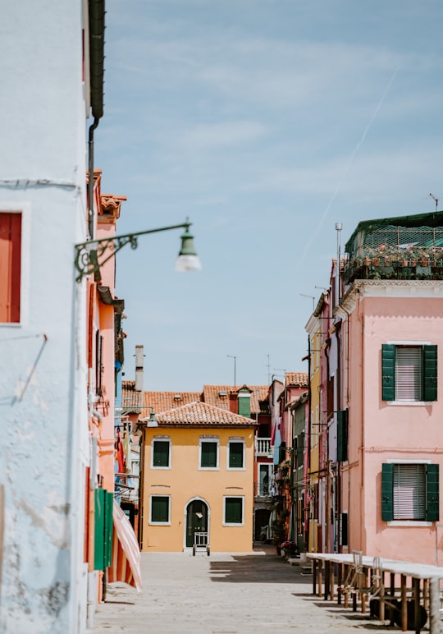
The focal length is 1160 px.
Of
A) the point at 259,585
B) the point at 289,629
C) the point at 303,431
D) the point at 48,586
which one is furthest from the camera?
the point at 303,431

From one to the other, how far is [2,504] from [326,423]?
28.7 metres

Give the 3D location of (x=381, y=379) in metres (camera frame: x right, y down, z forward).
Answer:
(4.33, 1.70, 31.38)

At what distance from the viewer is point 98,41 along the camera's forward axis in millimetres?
15219

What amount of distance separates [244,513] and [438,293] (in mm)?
31295

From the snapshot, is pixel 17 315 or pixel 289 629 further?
pixel 289 629

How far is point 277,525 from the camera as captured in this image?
57562mm

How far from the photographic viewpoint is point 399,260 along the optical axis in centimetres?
3195

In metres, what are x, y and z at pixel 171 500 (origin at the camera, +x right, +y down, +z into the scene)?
(-2.65, 9.63, 60.72)

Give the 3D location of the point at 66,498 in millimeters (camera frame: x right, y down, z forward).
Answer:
(-1775, 2076, 13266)

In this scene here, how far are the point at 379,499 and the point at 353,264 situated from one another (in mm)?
6623

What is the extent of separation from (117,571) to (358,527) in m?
9.83

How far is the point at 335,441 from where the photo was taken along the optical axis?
1494 inches

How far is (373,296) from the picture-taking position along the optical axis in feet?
105

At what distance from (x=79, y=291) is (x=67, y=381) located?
1096 mm

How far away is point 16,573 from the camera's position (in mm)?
13039

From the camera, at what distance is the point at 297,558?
150ft

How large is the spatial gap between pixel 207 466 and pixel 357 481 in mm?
29603

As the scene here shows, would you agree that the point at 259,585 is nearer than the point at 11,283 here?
No

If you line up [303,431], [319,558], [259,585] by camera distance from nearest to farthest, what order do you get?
1. [319,558]
2. [259,585]
3. [303,431]

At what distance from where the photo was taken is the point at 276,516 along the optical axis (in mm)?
71688

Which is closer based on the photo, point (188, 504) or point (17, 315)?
point (17, 315)

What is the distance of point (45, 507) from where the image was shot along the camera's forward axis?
1320cm
